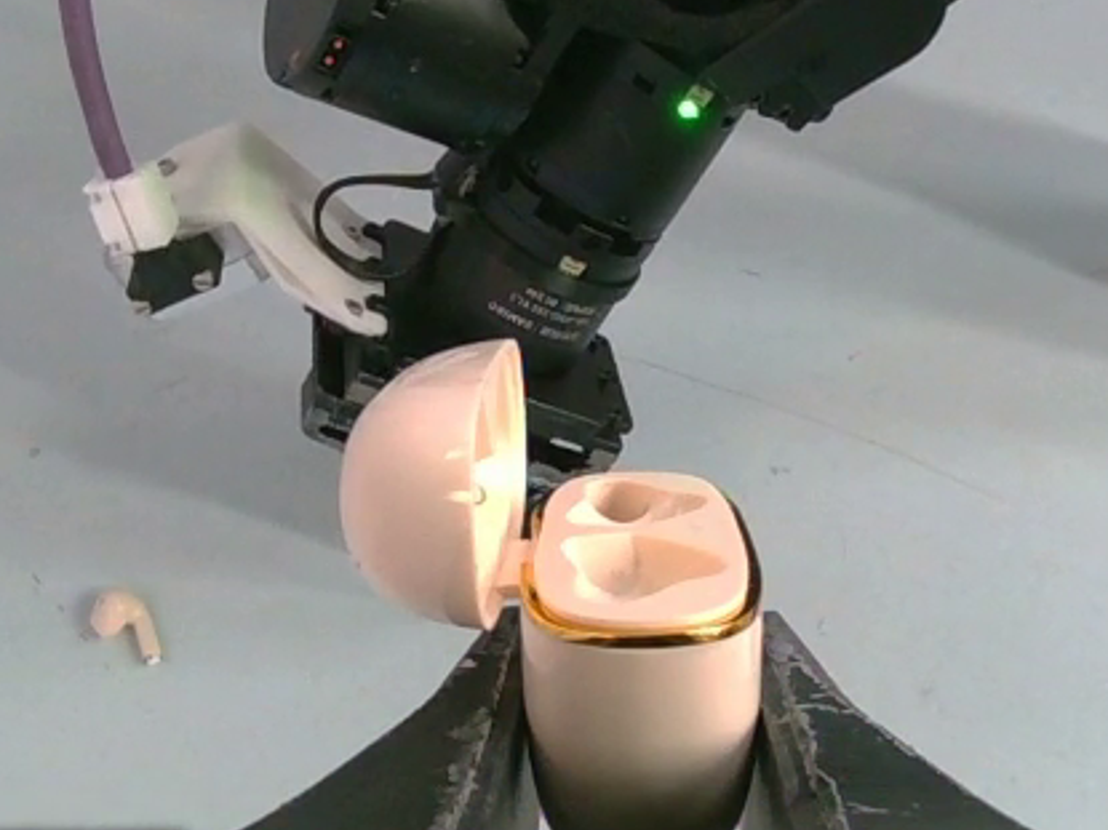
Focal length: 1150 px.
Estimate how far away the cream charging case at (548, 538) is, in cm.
10.6
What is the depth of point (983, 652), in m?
0.439
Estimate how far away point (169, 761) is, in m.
0.392
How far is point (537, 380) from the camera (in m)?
0.351
